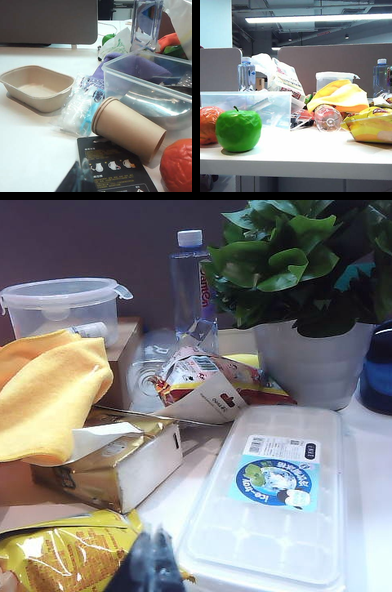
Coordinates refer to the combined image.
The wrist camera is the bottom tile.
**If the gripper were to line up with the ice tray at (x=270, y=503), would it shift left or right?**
Right.

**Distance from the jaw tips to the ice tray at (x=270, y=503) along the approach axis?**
14.9 cm.

